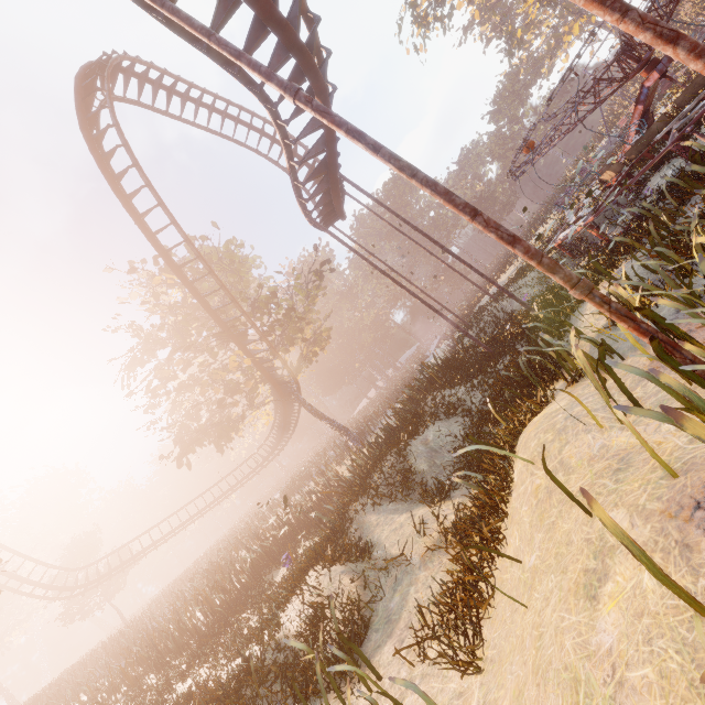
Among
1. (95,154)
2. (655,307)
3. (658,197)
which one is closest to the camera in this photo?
(655,307)

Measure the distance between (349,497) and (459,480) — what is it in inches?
219

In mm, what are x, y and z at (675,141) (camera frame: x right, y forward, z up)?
(8169, 8906, 5330)

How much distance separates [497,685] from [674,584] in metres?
2.94

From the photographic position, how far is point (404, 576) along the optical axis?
6.67 m

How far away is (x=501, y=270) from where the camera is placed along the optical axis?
30.3 meters

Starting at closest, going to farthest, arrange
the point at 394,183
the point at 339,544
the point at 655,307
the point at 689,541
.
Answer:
the point at 689,541 < the point at 655,307 < the point at 339,544 < the point at 394,183

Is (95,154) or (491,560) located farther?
(95,154)

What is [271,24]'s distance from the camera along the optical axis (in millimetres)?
6668

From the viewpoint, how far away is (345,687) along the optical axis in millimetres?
5379

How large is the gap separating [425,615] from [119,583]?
51.8 metres

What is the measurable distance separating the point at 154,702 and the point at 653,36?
16.3m

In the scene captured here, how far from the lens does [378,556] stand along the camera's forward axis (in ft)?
25.2

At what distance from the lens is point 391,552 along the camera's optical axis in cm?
772

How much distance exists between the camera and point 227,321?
19.4 metres

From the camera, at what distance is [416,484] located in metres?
9.42

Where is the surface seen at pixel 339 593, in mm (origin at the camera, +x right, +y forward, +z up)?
(-252, 7023, -4796)

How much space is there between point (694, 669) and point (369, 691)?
15.7ft

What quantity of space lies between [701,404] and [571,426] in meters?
2.94

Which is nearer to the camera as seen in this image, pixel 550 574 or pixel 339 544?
pixel 550 574

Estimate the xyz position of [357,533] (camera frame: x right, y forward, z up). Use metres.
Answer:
(0.13, 9.41, -4.84)

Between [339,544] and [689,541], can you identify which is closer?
[689,541]

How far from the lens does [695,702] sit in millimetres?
1637
